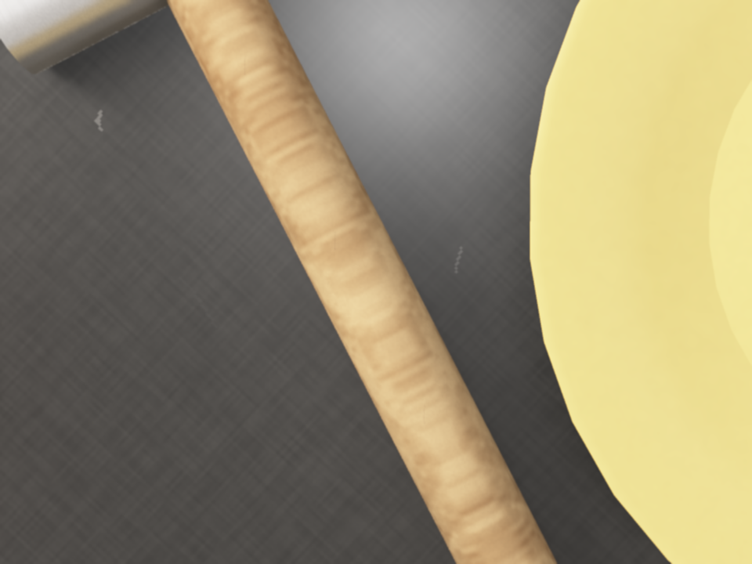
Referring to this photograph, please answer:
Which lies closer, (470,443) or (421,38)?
(470,443)

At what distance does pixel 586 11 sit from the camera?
0.757 feet

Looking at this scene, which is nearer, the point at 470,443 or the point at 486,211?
the point at 470,443

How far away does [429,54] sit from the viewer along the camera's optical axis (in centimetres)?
25.4

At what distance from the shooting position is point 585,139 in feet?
0.773

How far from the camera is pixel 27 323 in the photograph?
0.838ft

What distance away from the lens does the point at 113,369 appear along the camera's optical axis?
25.6 centimetres

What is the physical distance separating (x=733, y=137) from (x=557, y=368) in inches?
3.40

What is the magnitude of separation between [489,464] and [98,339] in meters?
0.118

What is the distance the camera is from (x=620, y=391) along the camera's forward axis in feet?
0.780

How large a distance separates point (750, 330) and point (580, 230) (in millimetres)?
62

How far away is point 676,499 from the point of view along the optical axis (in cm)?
23.7

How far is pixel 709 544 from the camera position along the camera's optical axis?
23.6 cm

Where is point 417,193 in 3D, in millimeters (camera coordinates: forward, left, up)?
(255, -12, 26)

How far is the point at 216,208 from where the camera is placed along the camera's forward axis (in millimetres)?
255

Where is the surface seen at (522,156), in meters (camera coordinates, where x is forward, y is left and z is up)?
(0.255, -0.043, 0.037)

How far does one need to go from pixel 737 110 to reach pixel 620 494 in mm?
114

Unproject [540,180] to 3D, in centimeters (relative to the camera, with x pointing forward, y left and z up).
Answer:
(23.2, -4.4, 2.7)

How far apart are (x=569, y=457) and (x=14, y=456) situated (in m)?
0.163

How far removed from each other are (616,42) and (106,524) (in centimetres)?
19.9
